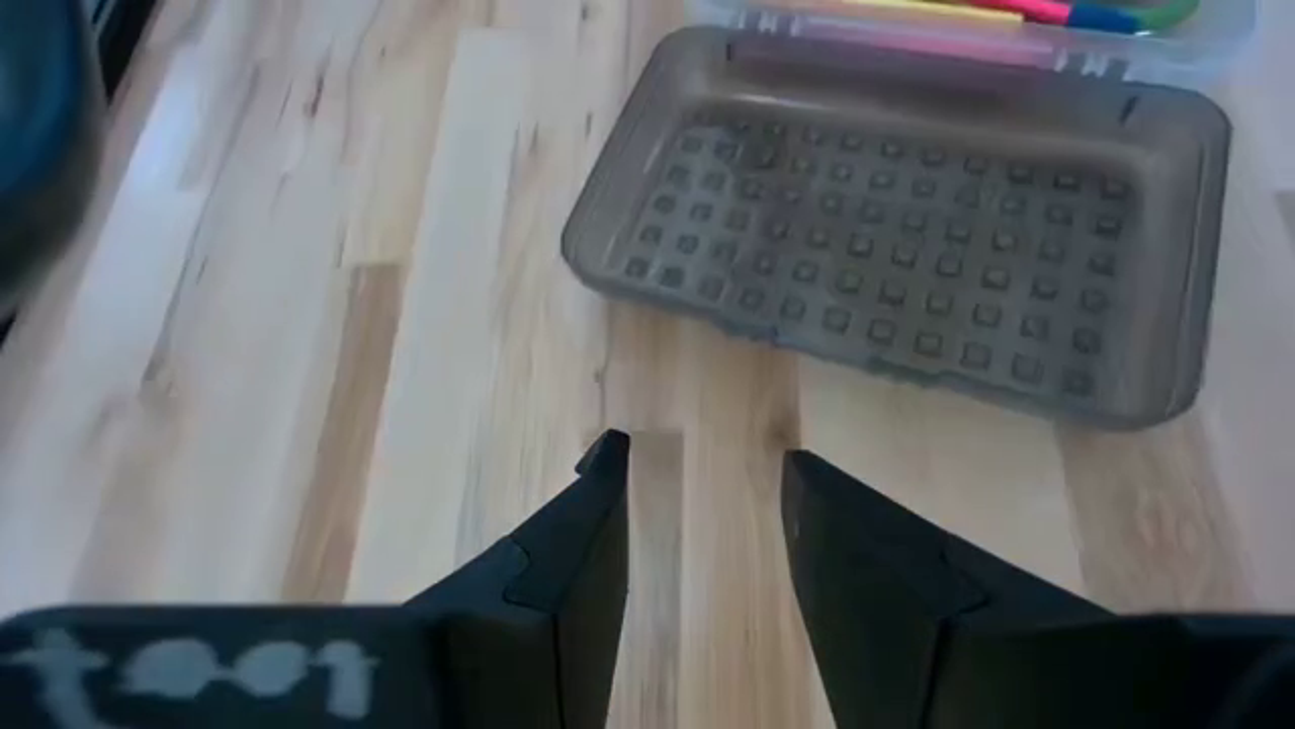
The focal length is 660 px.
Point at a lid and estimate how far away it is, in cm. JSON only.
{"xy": [903, 223], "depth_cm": 27.0}
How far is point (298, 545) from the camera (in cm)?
26.5
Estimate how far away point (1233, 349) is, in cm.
22.9
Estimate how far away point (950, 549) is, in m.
0.07
